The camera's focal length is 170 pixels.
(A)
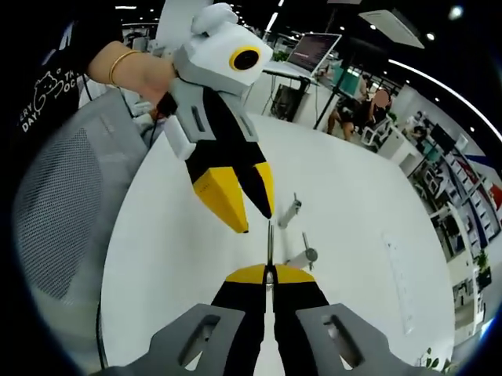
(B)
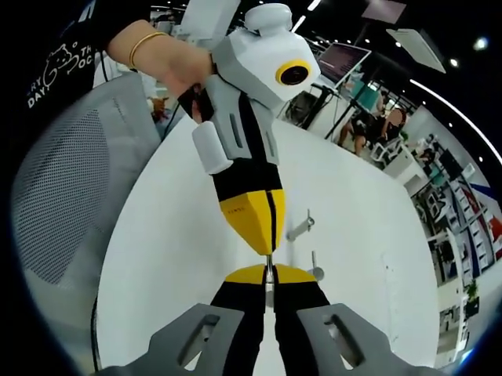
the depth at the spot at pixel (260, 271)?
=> 0.097 m
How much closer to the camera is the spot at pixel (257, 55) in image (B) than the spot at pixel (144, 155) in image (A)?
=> 0.212 m
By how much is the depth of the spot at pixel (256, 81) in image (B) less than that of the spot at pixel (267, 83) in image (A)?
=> 1.551 m
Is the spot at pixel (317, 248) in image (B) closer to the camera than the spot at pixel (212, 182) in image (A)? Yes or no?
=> No
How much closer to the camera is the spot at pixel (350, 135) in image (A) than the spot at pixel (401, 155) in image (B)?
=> 0.532 m
